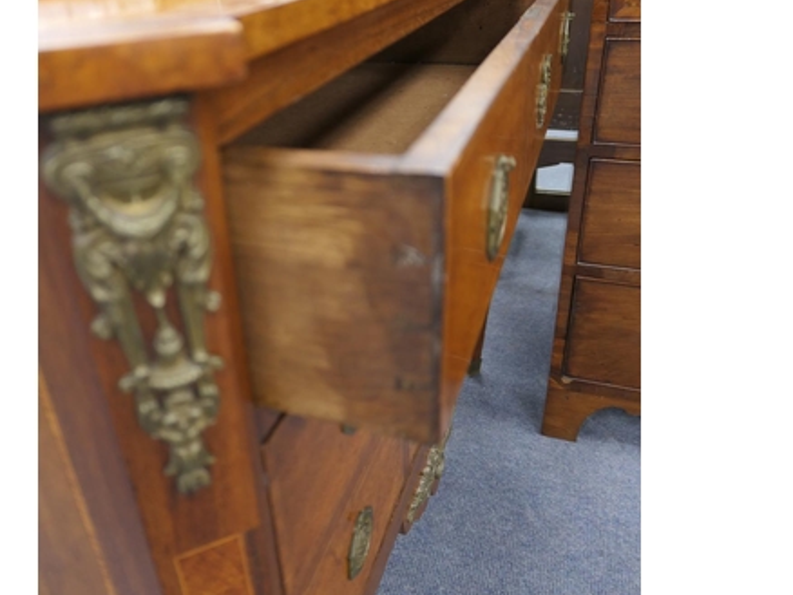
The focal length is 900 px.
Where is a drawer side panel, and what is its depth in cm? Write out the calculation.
Position in the image: (337, 290)
Endpoints: (286, 152), (391, 431)
Span in pixels = sqrt((391 - 286)^2 + (431 - 152)^2) = 298 px
True span: about 15.3 cm
Depth = focal length * true span / span in pixels = 900 * 15.3 / 298 = 46.2 cm
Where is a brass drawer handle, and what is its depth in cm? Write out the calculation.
Position in the image: (498, 205)
Endpoints: (491, 261), (506, 156)
Span in pixels = sqrt((506 - 491)^2 + (261 - 156)^2) = 106 px
True span: about 6.7 cm
Depth = focal length * true span / span in pixels = 900 * 6.7 / 106 = 56.9 cm
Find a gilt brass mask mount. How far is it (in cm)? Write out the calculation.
Position in the image: (143, 263)
Endpoints: (111, 111), (194, 491)
Span in pixels = sqrt((194 - 111)^2 + (491 - 111)^2) = 389 px
True span: about 18.0 cm
Depth = focal length * true span / span in pixels = 900 * 18.0 / 389 = 41.6 cm
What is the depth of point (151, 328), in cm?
44.3
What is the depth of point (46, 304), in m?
0.43
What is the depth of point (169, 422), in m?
0.46
